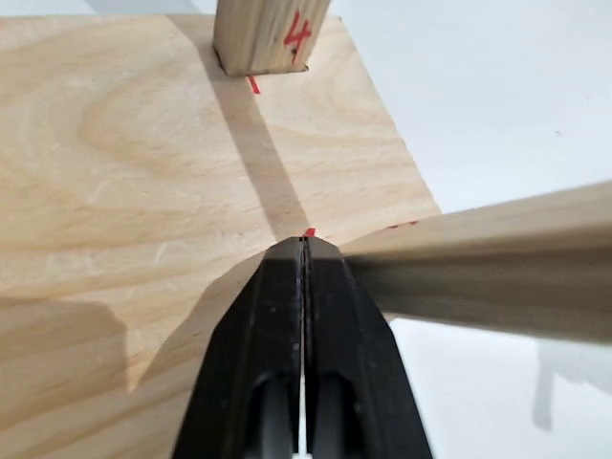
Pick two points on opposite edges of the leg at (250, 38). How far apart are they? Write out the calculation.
Real size ≈ 4.7 cm
Edge pixels: (213, 38), (316, 38)
Size in pixels = 316 - 213 = 103 px
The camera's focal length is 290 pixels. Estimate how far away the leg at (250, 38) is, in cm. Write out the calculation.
Distance from the camera = focal length × real size / size in pixels = 290 × 4.7 / 103 = 13.2 cm
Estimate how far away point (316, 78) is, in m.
0.154
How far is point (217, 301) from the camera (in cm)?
9.9
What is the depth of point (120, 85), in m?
0.110
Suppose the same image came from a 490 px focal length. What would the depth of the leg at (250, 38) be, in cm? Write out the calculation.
Distance from the camera = focal length × real size / size in pixels = 490 × 4.7 / 103 = 22.4 cm
